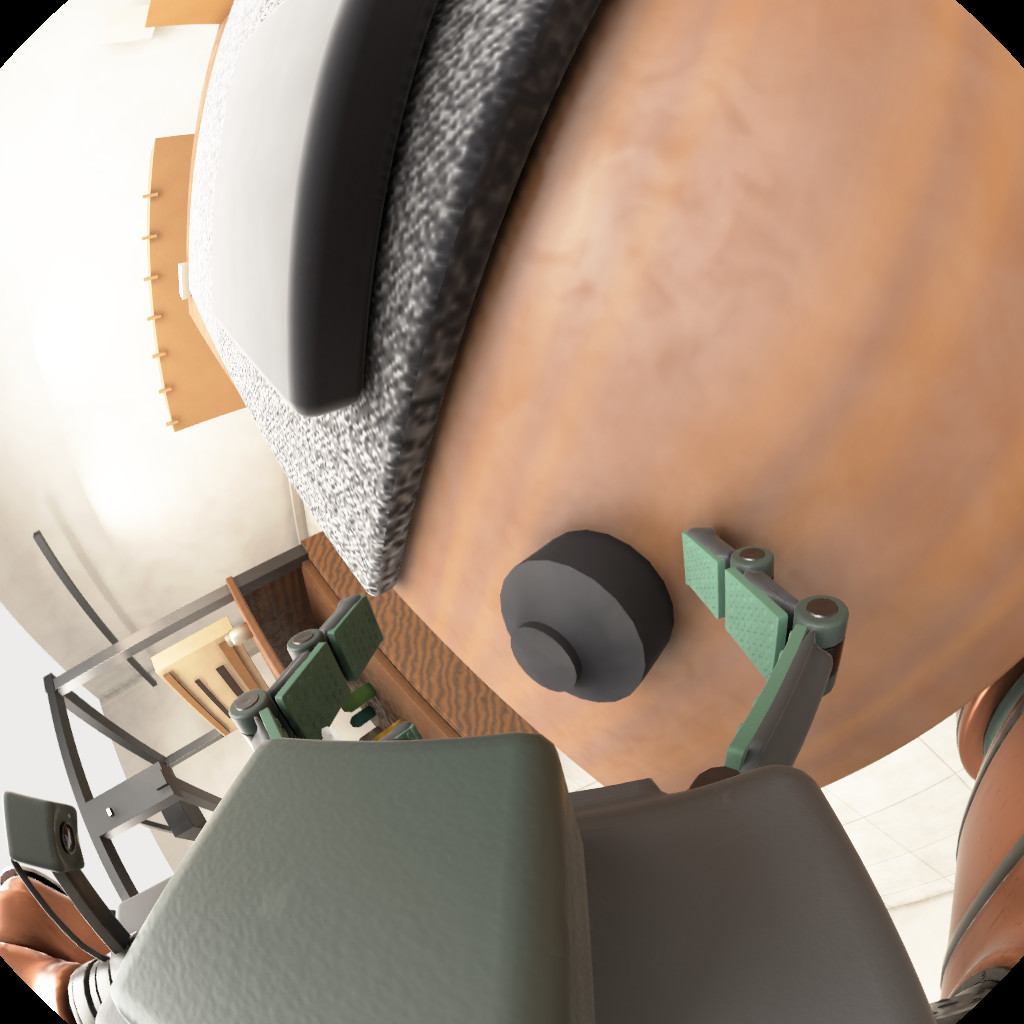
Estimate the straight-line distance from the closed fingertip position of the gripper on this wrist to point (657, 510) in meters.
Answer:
0.071

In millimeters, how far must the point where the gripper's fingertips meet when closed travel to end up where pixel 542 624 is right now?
24

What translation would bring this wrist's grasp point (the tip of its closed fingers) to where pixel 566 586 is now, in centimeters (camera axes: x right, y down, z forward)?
(2.0, 0.0, 1.2)

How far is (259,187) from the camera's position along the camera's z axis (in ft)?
0.502

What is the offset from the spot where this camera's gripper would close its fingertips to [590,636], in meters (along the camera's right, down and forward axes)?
(0.030, 0.022, 0.006)

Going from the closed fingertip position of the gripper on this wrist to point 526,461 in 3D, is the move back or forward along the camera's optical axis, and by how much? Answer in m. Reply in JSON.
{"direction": "forward", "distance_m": 0.052}

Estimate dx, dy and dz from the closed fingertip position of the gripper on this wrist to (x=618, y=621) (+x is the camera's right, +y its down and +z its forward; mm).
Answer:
(41, 14, 1)

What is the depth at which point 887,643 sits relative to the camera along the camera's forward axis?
0.117 meters

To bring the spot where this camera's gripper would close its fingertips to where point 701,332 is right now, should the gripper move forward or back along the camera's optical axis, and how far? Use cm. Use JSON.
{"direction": "back", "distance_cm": 3.5}

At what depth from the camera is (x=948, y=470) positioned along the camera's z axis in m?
0.084

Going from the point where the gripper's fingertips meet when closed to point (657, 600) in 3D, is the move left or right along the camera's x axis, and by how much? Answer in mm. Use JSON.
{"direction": "right", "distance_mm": 64}

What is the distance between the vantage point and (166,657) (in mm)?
1327

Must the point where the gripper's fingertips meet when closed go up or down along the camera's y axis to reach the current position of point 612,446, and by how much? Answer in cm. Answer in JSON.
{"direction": "up", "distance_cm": 6.4}

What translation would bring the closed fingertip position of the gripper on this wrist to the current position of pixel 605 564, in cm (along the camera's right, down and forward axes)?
(3.8, -1.0, 1.3)

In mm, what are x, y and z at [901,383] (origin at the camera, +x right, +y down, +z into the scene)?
(132, -44, 89)

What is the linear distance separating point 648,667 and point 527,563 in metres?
0.078

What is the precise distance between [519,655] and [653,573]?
7.8 cm

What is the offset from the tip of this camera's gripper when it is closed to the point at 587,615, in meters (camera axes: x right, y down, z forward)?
(0.029, 0.013, 0.008)

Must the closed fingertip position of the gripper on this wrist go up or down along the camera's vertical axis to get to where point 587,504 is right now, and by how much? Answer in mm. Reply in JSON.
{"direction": "up", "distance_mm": 37}

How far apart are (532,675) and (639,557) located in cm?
8.1
